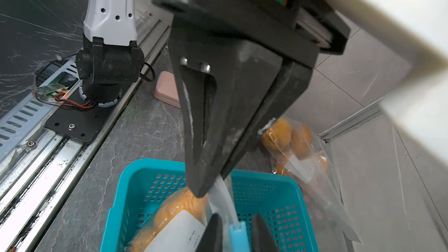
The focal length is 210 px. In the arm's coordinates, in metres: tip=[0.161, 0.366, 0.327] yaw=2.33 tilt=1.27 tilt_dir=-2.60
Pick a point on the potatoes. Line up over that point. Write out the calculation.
Potatoes: at (176, 204)
Where the gripper would land: (241, 222)
Error right in the picture: about 0.017 m (measured parallel to the ground, though from here the point appears left of the landing spot)
Error up in the picture: about 0.049 m
Picture right, in the arm's axes = (cos(yaw), sin(yaw)) = (cos(2.33), sin(2.33)) = (-0.688, 0.725)
Picture up, in the arm's axes = (-sin(yaw), cos(yaw)) = (-0.725, -0.688)
Move = error right * picture right + error up * picture up = 0.017 * (-0.688, 0.725) + 0.049 * (-0.725, -0.688) = (-0.047, -0.021) m
Target = tip + move = (0.161, 0.366) + (-0.047, -0.021) = (0.114, 0.345) m
Length of the move = sqrt((-0.047)^2 + (-0.021)^2) = 0.051 m
Lined up to begin with (within 0.02 m)? 0.051 >= 0.02, so no
